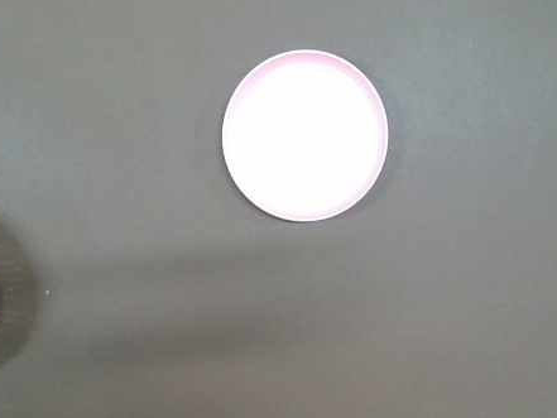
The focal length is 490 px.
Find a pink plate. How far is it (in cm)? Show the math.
Location: (306, 137)
Edge pixels: (305, 49), (305, 221)
Size in pixels = 221 - 49 = 172 px
True size ≈ 19.9 cm
Distance = focal length * true size / size in pixels = 490 * 19.9 / 172 = 56.7 cm
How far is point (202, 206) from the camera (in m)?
0.620
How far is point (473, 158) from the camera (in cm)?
59.8
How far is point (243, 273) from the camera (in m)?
0.638
